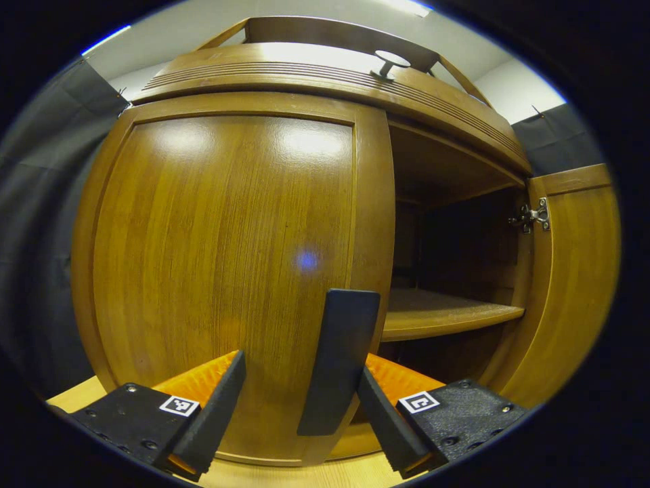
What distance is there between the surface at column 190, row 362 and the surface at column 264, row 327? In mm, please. approximately 73 millimetres
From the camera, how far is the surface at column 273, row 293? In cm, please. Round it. approximately 14 centimetres
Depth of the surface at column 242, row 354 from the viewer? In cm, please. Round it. approximately 13 centimetres
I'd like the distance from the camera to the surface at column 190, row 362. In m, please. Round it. approximately 0.12 metres
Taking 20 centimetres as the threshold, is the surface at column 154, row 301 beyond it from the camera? no
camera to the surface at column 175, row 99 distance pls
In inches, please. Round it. approximately 5 inches
